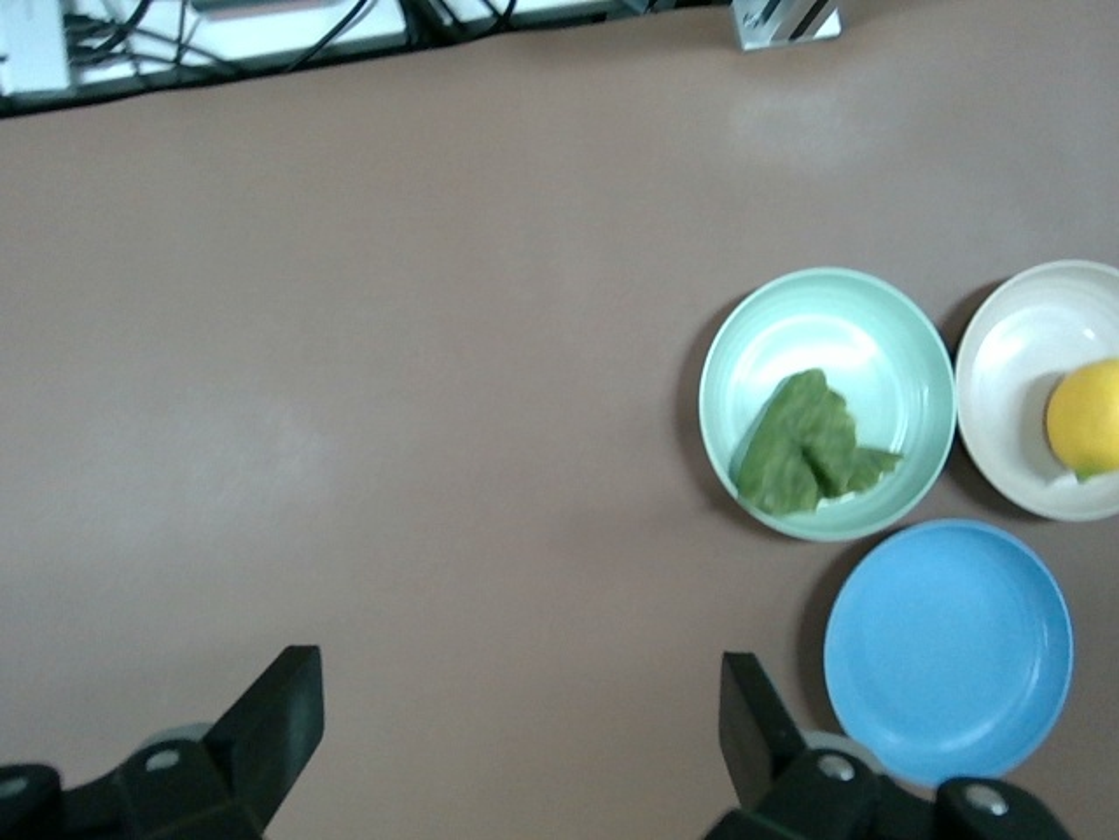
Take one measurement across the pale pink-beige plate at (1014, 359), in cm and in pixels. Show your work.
Physical size ≈ 18.9 cm
Opposite edges: (1036, 266), (1036, 513)
Size in the image = 513 - 266 = 247 px
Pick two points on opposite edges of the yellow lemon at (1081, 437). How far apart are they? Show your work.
Physical size ≈ 8.4 cm
Opposite edges: (1081, 368), (1081, 480)
Size in the image = 480 - 368 = 112 px
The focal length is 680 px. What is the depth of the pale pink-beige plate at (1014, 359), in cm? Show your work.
Depth = focal length * physical size / size in the image = 680 * 18.9 / 247 = 52.0 cm
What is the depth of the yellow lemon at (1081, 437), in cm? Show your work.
Depth = focal length * physical size / size in the image = 680 * 8.4 / 112 = 51.0 cm
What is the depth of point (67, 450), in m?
0.47
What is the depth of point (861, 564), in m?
0.50
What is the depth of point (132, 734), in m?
0.47
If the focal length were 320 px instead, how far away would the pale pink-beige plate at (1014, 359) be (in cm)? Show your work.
Depth = focal length * physical size / size in the image = 320 * 18.9 / 247 = 24.5 cm
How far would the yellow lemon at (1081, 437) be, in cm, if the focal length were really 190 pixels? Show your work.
Depth = focal length * physical size / size in the image = 190 * 8.4 / 112 = 14.2 cm
